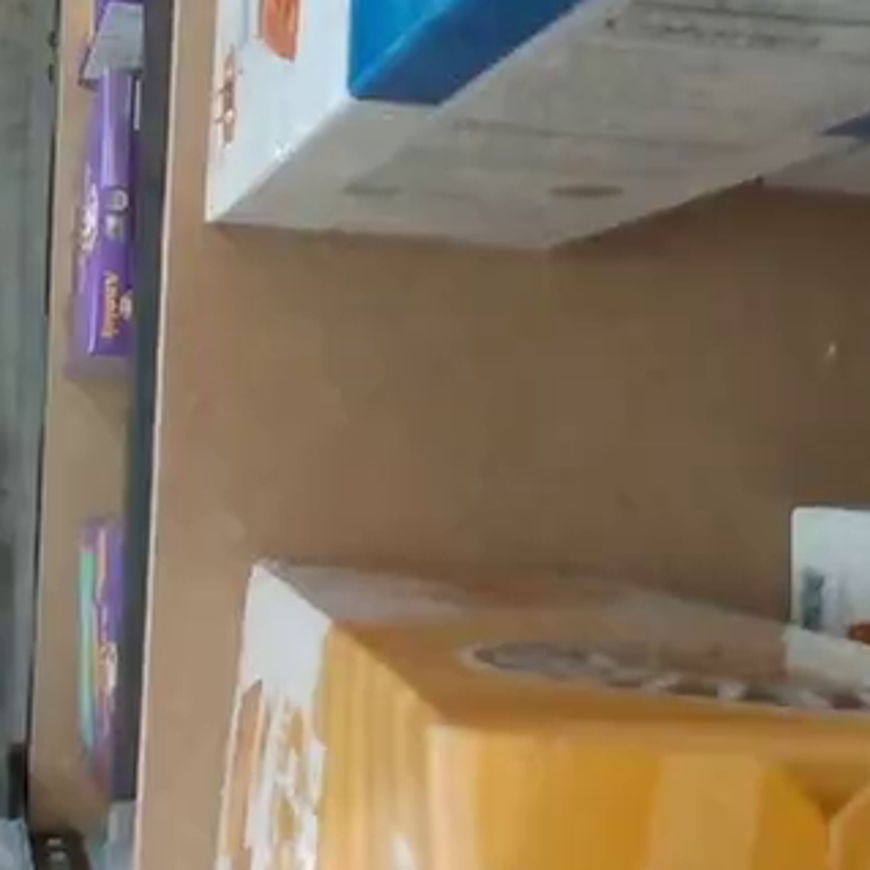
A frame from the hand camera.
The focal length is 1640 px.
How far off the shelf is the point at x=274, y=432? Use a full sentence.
Relative to the shelf, the height of the point at x=274, y=432 is 0.000 metres.
